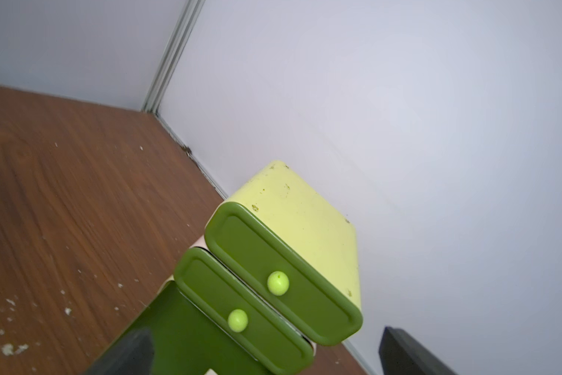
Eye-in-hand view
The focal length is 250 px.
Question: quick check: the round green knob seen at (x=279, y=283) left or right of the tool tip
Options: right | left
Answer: right

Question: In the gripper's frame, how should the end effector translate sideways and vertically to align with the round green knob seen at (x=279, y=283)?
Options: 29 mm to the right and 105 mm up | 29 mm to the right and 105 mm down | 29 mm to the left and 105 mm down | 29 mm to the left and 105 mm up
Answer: 29 mm to the right and 105 mm down

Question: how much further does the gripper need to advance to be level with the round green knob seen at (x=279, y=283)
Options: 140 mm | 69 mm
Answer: 140 mm

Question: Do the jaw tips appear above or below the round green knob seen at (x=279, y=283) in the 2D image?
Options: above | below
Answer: below

